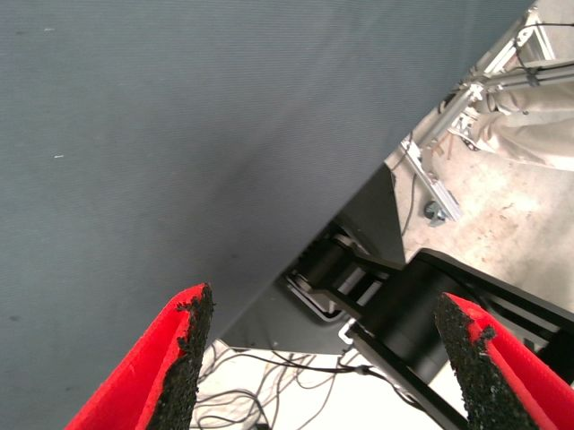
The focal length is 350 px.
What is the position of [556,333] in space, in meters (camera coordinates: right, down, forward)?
(0.272, 0.119, 0.356)

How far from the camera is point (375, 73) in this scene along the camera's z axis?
0.690ft

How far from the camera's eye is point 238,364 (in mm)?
1204

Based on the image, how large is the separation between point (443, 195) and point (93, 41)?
1261 millimetres

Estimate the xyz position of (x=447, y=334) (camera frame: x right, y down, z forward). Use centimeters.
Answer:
(4.2, 3.2, 9.4)

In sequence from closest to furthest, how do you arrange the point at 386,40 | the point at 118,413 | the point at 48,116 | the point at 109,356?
the point at 118,413 → the point at 48,116 → the point at 109,356 → the point at 386,40

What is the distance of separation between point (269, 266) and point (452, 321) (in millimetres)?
131

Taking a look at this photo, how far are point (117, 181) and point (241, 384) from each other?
1.223 metres

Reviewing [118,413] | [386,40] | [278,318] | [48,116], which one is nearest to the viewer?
[118,413]

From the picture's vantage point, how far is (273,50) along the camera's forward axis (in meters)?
0.184

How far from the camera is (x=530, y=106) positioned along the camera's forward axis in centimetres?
112.6

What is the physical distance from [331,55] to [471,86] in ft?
3.816

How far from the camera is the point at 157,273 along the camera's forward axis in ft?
0.604

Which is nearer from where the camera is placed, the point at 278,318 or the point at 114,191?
the point at 114,191

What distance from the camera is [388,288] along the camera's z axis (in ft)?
1.686

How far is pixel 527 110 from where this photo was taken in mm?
1146

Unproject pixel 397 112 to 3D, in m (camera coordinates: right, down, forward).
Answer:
(0.067, -0.068, 0.221)

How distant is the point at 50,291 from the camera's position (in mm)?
167

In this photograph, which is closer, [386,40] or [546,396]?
[546,396]

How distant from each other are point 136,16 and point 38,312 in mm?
147

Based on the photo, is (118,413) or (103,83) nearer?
(118,413)

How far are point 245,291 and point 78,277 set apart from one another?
86 mm

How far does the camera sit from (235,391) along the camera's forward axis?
1.221 m
